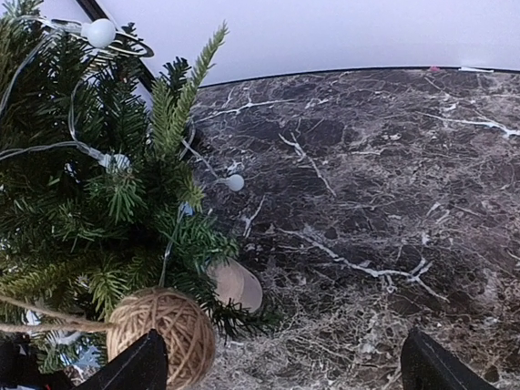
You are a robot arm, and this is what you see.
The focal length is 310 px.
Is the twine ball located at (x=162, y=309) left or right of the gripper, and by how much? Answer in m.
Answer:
Left by 0.052 m.
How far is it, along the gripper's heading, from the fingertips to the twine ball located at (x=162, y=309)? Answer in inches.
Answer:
1.0 in.
